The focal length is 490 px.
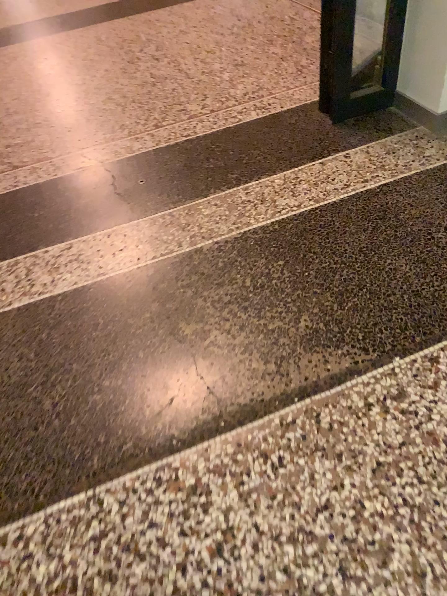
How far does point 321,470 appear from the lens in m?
1.18

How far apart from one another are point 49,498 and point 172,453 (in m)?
0.31

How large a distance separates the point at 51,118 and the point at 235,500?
7.94ft

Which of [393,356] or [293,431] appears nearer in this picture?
[293,431]

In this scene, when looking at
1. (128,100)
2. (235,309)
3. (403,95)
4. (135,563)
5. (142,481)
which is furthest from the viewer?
(128,100)

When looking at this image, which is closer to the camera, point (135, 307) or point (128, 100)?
point (135, 307)

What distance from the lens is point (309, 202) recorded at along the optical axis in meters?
1.94

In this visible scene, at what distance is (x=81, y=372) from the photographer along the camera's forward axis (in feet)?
4.80

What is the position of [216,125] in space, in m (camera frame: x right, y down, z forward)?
(-0.03, -0.84, 2.51)

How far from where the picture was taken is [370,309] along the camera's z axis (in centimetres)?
151

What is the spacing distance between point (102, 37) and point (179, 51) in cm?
81

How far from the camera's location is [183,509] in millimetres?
1161

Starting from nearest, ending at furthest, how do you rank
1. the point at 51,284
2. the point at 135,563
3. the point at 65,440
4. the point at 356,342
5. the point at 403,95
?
1. the point at 135,563
2. the point at 65,440
3. the point at 356,342
4. the point at 51,284
5. the point at 403,95

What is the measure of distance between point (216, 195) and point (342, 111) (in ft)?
2.54

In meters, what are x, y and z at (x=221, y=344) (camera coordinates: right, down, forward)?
(0.00, 0.16, 1.48)

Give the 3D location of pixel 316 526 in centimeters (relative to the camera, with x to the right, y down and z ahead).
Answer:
(21, 52, 110)

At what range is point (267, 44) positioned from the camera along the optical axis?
321 centimetres

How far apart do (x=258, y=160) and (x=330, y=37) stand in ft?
1.93

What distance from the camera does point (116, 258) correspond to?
183 centimetres

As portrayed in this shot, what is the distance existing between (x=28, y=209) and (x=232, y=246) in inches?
38.1

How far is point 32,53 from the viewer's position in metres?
3.68

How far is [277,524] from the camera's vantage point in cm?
111

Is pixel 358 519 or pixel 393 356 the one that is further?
pixel 393 356
